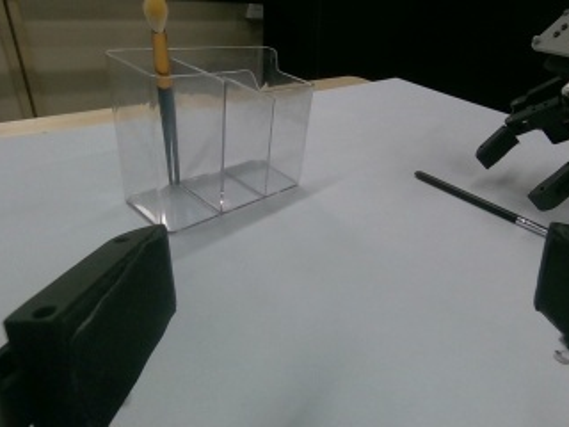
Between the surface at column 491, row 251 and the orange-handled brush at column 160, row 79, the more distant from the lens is the surface at column 491, row 251.
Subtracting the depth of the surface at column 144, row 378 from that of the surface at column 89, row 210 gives four inches.
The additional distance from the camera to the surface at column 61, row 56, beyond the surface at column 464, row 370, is forty-five inches.
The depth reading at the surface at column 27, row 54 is fifty inches.
